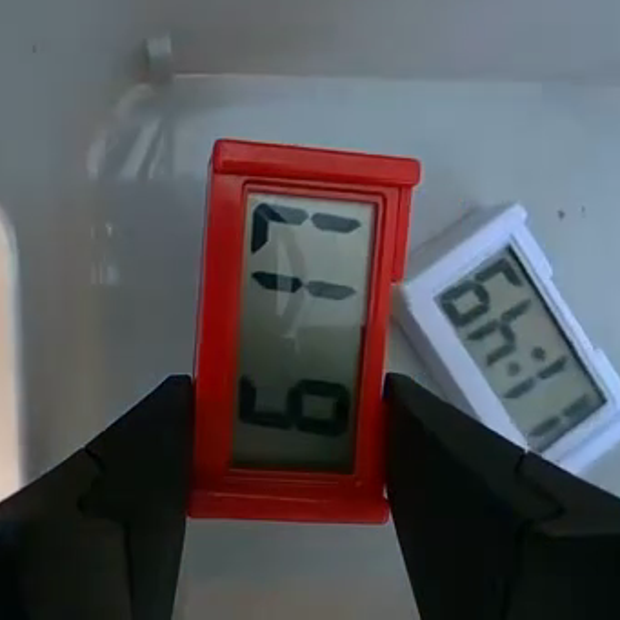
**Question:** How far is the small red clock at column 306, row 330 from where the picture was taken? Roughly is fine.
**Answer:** 4in

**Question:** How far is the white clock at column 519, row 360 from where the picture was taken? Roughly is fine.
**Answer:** 6in

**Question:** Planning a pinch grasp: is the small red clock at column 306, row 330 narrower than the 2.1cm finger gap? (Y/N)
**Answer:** N

